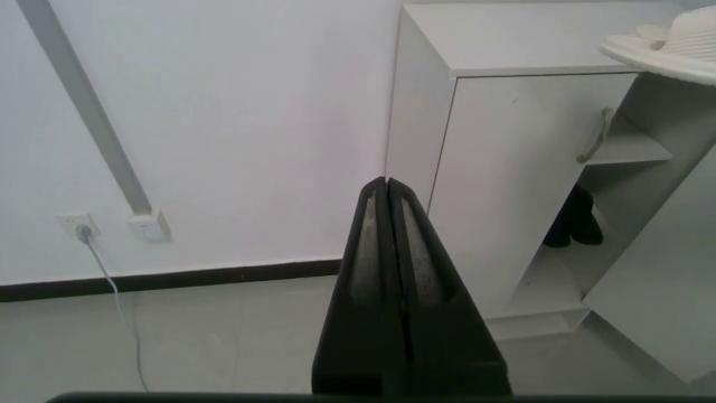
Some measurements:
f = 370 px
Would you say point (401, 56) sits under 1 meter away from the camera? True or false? true
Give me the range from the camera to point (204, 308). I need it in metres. 1.106 meters
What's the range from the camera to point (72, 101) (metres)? 0.711 meters
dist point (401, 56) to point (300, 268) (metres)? 0.715 meters
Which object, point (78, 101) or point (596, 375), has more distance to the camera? point (596, 375)
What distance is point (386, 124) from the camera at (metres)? 0.841 meters
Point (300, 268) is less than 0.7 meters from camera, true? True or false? false
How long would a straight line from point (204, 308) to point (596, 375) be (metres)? 1.153 meters
